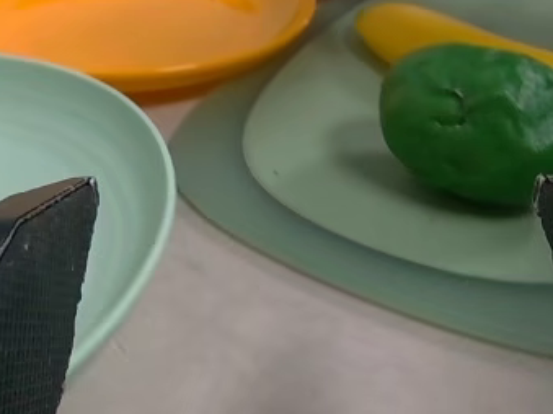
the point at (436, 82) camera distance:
19.7 cm
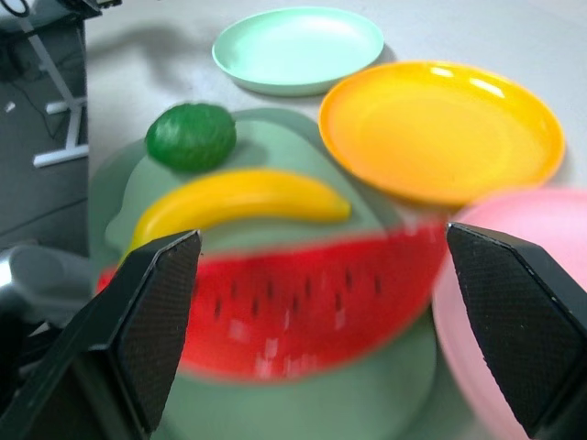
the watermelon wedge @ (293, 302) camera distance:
17.1 cm
